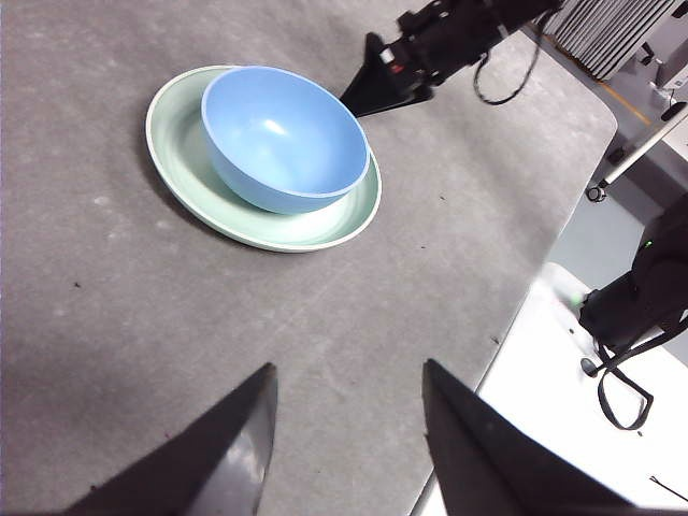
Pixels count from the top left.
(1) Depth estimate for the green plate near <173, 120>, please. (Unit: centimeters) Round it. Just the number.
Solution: 40
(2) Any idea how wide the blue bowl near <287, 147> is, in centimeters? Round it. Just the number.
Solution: 13
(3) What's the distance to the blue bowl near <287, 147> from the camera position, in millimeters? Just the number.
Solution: 448
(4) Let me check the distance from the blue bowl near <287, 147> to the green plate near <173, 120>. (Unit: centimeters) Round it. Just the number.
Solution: 10
